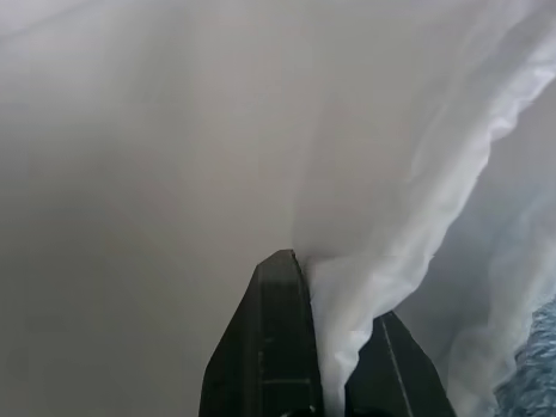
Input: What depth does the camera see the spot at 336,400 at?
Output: 6.1 cm
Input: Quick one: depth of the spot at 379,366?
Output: 6.3 cm
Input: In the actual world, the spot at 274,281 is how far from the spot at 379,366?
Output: 2.0 cm
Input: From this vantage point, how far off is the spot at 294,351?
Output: 6.3 cm
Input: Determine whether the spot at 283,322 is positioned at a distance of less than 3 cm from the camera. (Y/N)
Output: N
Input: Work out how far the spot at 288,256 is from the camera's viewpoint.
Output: 8.0 cm
